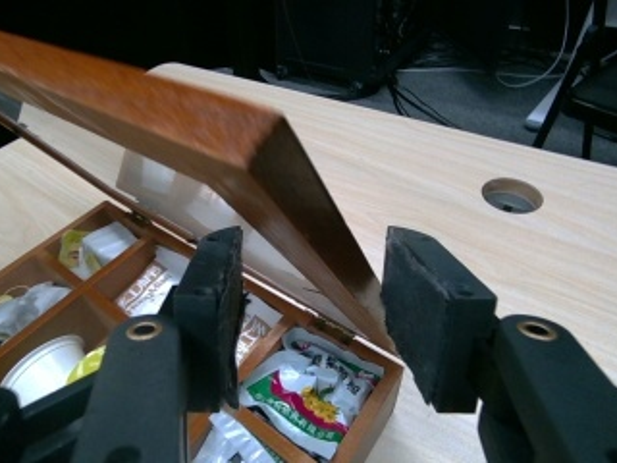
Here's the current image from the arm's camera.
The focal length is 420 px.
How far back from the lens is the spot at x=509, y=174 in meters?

0.410

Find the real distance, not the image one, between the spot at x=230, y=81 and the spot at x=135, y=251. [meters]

0.383

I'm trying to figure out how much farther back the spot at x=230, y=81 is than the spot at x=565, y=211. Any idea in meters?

0.222

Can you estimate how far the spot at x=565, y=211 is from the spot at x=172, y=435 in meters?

0.402

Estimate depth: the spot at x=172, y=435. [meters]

0.047

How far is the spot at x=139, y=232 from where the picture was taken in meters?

0.304

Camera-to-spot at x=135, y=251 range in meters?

0.286

